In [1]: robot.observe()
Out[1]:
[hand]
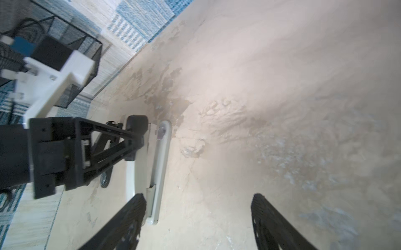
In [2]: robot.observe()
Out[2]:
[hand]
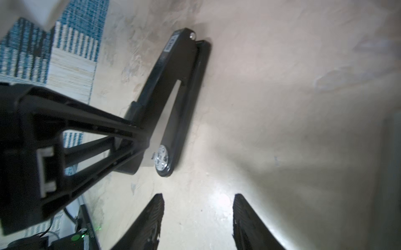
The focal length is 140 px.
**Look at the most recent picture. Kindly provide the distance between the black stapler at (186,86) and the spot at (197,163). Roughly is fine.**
~0.08 meters

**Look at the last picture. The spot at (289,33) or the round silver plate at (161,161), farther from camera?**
the round silver plate at (161,161)

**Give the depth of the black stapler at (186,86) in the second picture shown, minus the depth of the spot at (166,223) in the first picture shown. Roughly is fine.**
-0.04 meters

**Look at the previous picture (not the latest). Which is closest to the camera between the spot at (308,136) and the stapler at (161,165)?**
the spot at (308,136)

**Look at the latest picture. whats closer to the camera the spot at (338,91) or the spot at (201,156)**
the spot at (338,91)

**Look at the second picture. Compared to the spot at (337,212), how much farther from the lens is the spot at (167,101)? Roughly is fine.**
~0.06 meters

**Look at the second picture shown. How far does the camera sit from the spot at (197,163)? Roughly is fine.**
~0.15 meters

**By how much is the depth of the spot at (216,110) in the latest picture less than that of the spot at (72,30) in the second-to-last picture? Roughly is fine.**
0.29 meters

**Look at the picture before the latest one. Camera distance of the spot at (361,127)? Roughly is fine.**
~0.11 meters

